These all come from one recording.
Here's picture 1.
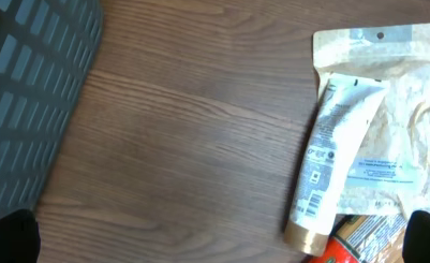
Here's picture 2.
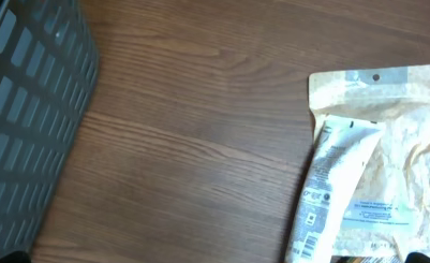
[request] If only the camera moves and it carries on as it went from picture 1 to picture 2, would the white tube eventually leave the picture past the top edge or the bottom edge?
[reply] The bottom edge
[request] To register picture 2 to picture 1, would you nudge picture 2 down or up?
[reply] Up
